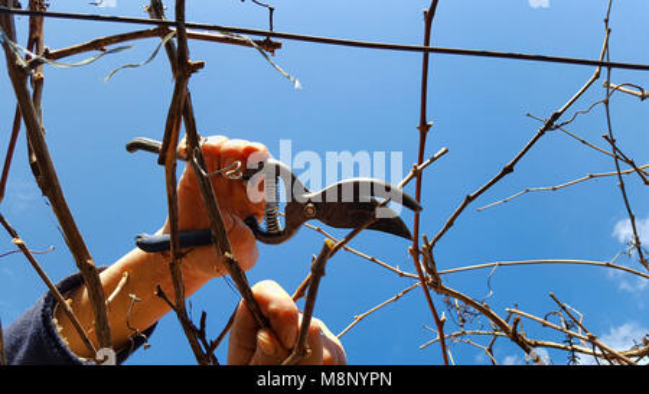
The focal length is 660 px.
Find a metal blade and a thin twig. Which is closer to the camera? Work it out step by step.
Metal blade: pixel (361, 217), depth ≈ 48.6 cm
Thin twig: pixel (144, 35), depth ≈ 41.8 cm
Comparison: 41.8 < 48.6
Closer: thin twig
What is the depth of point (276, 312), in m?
0.480
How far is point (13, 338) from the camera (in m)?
0.525
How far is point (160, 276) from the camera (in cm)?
54.0
